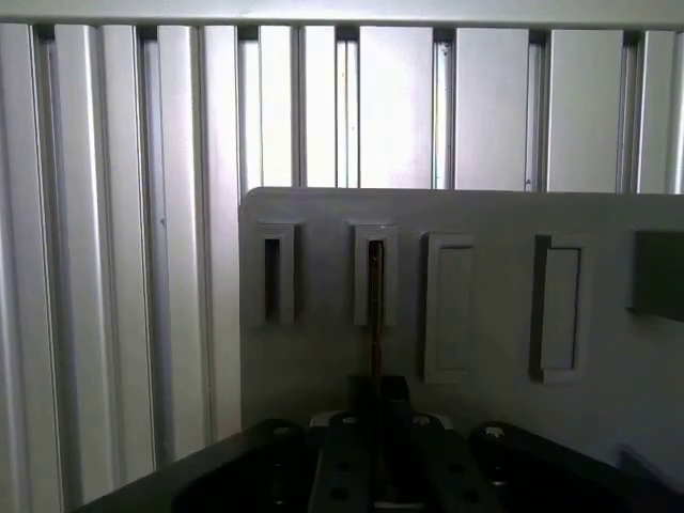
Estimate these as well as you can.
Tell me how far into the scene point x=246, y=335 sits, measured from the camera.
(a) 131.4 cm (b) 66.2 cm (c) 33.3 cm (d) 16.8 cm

(d)

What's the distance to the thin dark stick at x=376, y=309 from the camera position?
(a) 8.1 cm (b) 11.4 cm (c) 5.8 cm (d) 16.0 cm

(d)

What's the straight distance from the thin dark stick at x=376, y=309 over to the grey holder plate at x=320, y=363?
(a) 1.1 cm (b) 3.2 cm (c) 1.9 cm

(b)

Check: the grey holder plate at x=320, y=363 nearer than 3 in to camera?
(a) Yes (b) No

(b)

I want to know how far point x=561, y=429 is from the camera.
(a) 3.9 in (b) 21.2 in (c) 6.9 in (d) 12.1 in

(c)

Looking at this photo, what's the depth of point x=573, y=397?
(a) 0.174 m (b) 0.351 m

(a)

